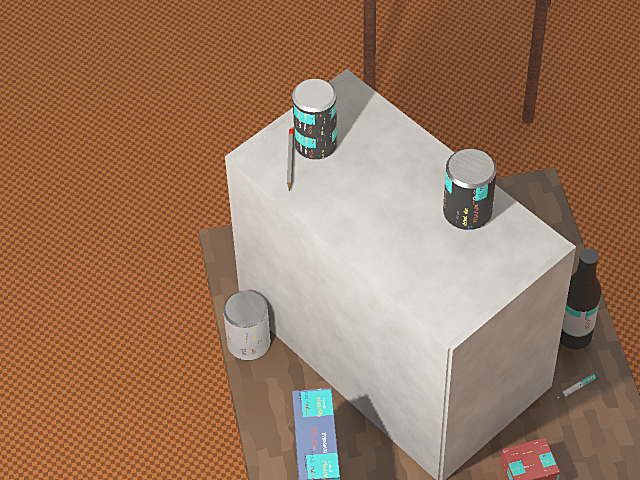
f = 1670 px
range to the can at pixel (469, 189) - 2.4 meters
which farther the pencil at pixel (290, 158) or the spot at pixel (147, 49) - the spot at pixel (147, 49)
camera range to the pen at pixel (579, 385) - 2.8 meters
